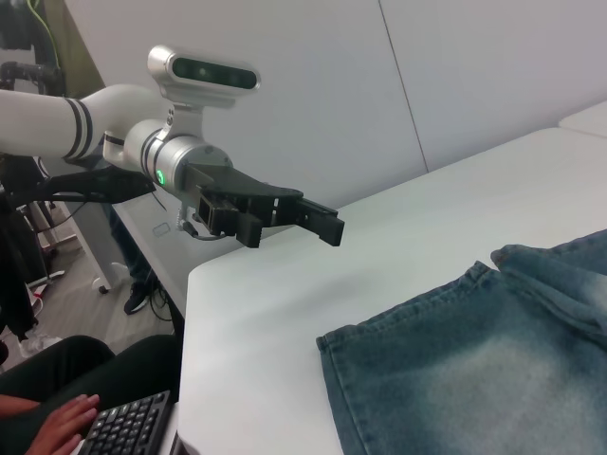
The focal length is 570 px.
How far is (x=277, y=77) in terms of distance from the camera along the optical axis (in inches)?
31.93

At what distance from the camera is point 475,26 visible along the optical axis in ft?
2.733

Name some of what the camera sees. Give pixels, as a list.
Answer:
- keyboard (128, 430)

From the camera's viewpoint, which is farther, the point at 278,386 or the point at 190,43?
the point at 190,43

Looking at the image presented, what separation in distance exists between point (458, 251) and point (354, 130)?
30.9cm

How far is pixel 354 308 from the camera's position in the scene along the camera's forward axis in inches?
23.08

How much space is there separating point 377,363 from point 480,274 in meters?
0.143

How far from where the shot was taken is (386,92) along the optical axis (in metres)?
0.847

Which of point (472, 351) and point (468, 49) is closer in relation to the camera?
point (472, 351)

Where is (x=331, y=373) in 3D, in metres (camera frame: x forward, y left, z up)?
(0.498, -0.019, -0.125)

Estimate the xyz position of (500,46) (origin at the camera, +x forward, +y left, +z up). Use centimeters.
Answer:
(85.0, -27.9, 26.7)

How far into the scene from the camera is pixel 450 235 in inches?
26.03

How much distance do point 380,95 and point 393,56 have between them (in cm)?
5.6

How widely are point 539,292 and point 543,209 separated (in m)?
0.179

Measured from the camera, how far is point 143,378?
37.84 inches

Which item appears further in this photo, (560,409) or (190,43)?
(190,43)

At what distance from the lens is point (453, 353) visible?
466 millimetres

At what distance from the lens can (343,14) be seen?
0.795 m
